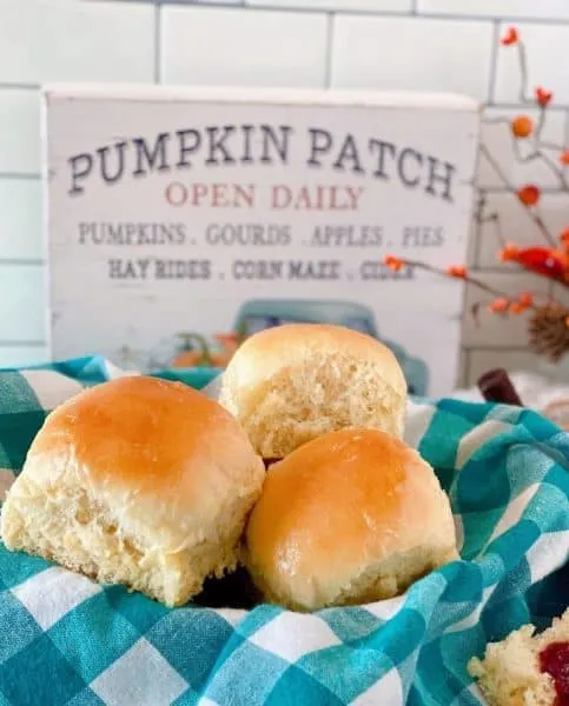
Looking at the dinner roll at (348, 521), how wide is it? roughly 0.069 metres
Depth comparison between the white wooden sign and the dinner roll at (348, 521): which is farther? the white wooden sign
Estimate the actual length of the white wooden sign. roughly 0.213 metres
